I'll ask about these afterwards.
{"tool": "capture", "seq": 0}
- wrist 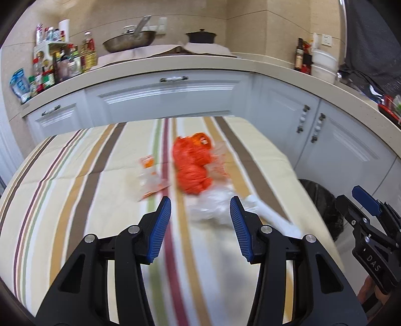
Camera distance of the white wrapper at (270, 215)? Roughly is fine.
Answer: 179 millimeters.
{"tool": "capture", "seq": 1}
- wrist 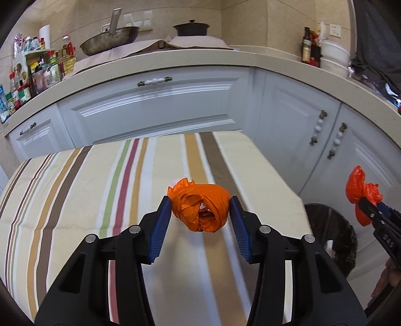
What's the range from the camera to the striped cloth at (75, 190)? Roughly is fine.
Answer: 200 millimeters.
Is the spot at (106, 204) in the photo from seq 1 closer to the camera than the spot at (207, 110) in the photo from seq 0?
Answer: Yes.
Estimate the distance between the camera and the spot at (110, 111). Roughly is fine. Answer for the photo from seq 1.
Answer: 466 millimeters.
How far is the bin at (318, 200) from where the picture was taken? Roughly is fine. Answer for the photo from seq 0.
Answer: 444 millimeters.
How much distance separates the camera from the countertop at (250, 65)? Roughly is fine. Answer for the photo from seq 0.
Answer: 625 millimeters.
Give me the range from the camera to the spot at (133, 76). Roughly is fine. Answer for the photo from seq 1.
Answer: 423 millimeters.
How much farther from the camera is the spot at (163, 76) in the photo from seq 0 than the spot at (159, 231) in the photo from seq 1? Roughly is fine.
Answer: 478 millimeters.
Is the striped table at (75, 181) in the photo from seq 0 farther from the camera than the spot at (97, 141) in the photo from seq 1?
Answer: No.
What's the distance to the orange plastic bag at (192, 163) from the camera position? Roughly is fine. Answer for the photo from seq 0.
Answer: 213 millimeters.
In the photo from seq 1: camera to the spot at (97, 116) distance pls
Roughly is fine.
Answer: 456 millimeters.
